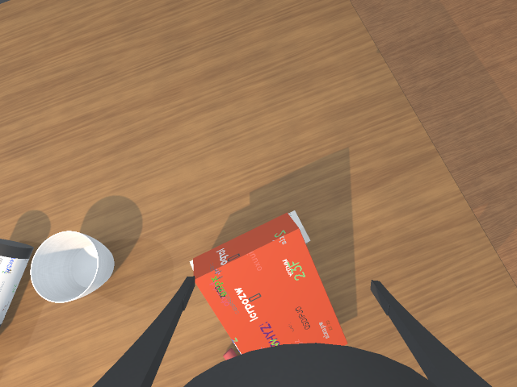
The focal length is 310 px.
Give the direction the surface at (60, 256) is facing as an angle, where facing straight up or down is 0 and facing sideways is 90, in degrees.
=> 75 deg
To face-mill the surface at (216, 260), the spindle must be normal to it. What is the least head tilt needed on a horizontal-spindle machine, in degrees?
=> 36 deg
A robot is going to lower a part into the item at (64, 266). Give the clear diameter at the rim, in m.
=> 0.084 m
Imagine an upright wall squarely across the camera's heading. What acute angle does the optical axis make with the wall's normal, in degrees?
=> 76 deg
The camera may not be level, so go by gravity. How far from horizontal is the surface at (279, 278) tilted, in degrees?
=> 36 deg
